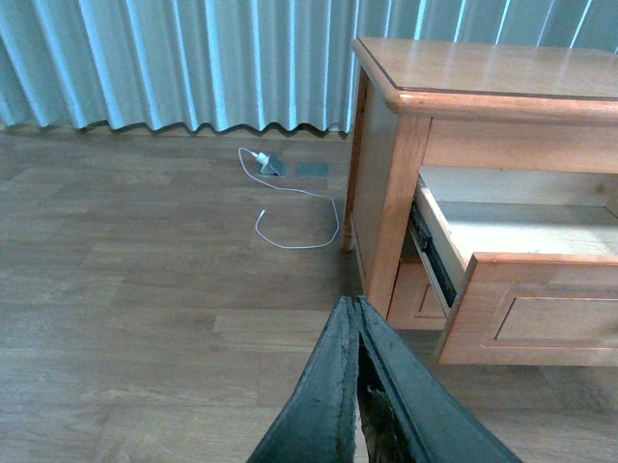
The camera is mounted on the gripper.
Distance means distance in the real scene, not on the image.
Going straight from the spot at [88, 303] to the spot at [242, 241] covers 38.9 centimetres.
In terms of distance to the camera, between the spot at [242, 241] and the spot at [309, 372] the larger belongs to the spot at [242, 241].
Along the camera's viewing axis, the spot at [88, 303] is 83.5 centimetres out.
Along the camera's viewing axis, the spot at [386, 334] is 8.1 centimetres out.
